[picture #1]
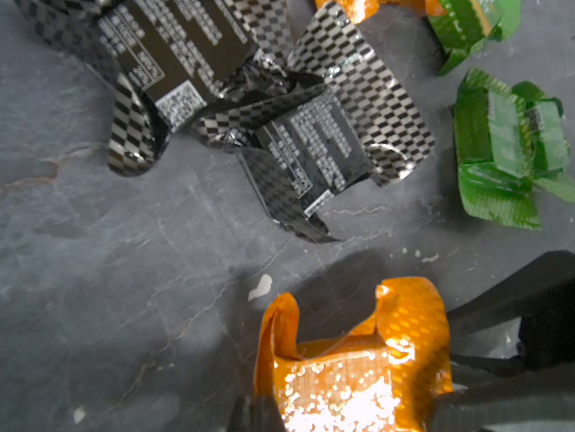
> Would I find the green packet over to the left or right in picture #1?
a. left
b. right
b.
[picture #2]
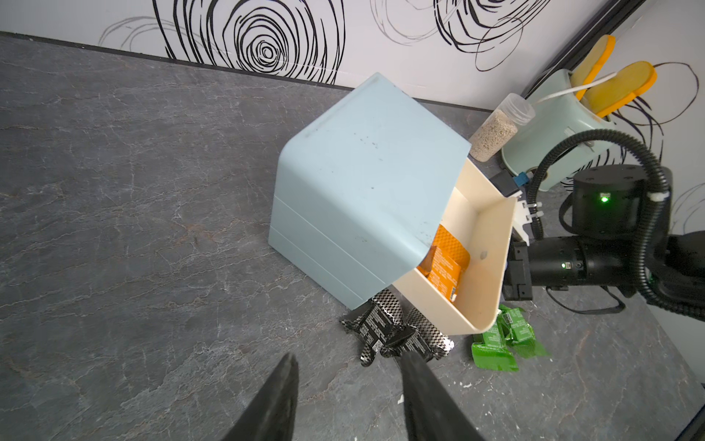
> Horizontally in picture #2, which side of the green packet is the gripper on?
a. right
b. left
b.
